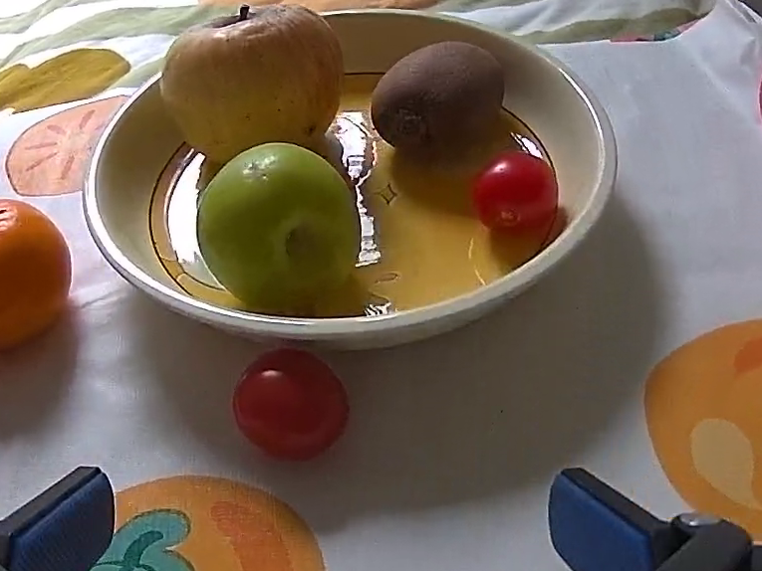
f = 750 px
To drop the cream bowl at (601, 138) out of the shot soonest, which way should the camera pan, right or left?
left
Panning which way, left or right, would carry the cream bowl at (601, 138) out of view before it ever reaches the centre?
left
